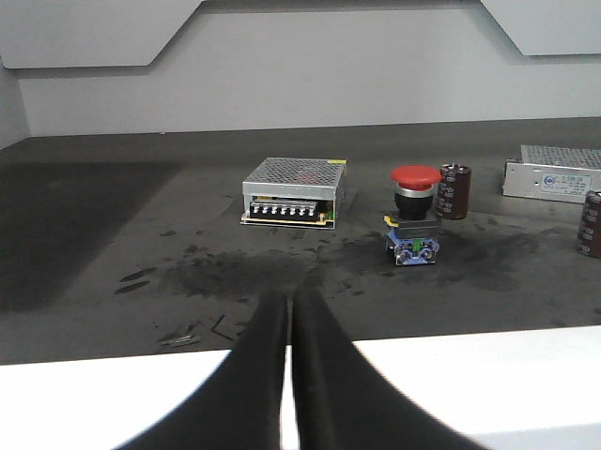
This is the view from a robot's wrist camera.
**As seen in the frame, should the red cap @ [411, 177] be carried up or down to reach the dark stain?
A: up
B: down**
B

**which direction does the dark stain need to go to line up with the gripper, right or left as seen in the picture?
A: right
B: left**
A

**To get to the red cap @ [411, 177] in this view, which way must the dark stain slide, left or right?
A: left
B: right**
B

